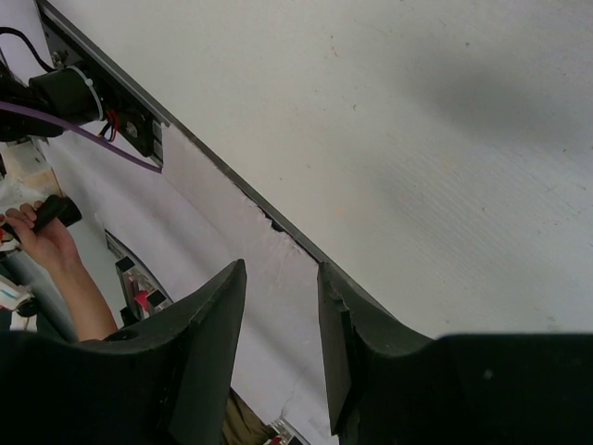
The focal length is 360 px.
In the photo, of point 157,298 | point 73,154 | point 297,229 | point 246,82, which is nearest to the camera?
point 246,82

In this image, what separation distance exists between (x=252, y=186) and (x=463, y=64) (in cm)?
21.1

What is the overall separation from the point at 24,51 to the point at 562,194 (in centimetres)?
69.5

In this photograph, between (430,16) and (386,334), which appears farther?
(430,16)

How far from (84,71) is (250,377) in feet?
1.877

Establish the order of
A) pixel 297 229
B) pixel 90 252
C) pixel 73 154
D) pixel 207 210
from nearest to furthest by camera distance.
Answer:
pixel 297 229 → pixel 207 210 → pixel 73 154 → pixel 90 252

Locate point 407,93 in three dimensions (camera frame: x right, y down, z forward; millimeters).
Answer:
(60, -73, 196)

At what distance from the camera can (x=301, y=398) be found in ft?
1.870

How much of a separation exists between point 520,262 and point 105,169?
2.033ft

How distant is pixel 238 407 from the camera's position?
2.887ft

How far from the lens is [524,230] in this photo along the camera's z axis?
0.193 meters

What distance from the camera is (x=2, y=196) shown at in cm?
81.6

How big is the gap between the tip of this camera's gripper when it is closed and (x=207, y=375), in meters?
0.068

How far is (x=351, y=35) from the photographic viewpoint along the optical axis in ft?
0.651

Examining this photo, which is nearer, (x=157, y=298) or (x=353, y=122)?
(x=353, y=122)

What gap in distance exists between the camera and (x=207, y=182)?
386mm

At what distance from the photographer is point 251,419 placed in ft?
2.815

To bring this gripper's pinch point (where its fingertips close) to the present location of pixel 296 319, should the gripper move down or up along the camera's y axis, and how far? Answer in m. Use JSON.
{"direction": "down", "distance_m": 0.091}

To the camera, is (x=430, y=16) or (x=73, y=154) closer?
(x=430, y=16)

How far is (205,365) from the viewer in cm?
8.5

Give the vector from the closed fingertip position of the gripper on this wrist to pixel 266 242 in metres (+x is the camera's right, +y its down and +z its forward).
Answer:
(-0.025, -0.002, 0.222)

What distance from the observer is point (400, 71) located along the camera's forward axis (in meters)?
0.192

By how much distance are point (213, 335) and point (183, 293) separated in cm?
64.5

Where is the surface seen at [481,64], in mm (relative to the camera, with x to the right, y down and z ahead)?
(85, -75, 165)

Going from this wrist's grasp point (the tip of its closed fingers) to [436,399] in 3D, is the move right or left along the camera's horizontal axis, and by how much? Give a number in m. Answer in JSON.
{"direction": "right", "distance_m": 0.021}

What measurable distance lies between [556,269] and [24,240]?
683 mm

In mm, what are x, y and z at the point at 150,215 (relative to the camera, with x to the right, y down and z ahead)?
(-236, -20, 585)
